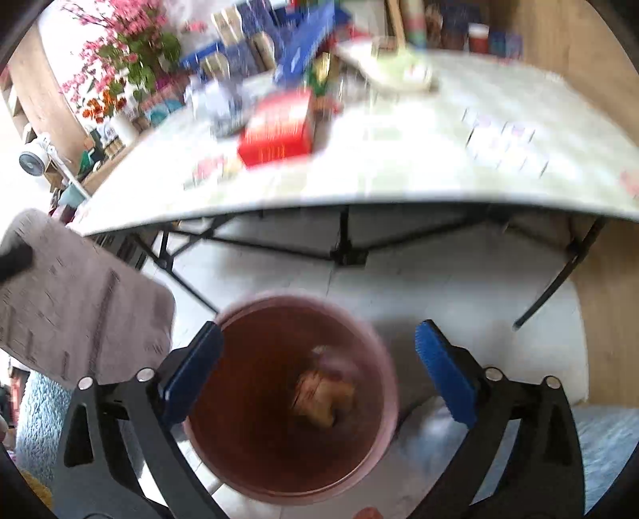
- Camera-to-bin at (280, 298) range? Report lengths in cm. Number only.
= 30.2
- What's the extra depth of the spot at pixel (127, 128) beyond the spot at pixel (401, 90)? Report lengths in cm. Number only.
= 64.2
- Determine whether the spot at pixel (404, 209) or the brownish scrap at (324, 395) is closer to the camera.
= spot at pixel (404, 209)
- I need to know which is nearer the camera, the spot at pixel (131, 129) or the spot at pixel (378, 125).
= spot at pixel (378, 125)
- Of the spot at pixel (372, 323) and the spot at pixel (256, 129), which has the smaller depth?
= spot at pixel (256, 129)
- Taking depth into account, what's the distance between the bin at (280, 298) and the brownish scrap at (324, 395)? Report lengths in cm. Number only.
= 19.7
